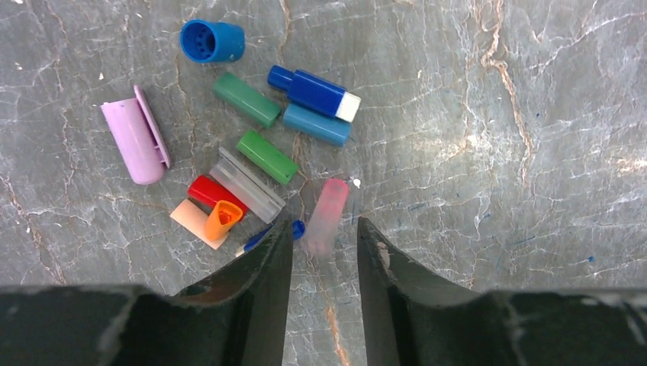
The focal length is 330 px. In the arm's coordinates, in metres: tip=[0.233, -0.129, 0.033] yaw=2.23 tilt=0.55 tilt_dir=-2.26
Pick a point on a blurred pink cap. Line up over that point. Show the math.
Blurred pink cap: pixel (326, 216)
Spot straight below the gripper: (331, 204)
Offset right in the picture: about -0.003 m
Offset up in the picture: about -0.008 m
Picture right, in the arm's axes = (cos(yaw), sin(yaw)) = (cos(2.23), sin(2.23)) = (-0.612, 0.790)
Picture up, in the arm's axes = (-sin(yaw), cos(yaw)) = (-0.790, -0.612)
Move = offset right * picture right + offset up * picture up = -0.003 * (-0.612, 0.790) + (-0.008) * (-0.790, -0.612) = (0.008, 0.003) m
Target = tip + move = (0.233, -0.129) + (0.008, 0.003) = (0.241, -0.126) m
Length of the move = sqrt(0.008^2 + 0.003^2) = 0.009 m
Lined up to begin with (within 0.02 m)? 0.009 < 0.02, so yes
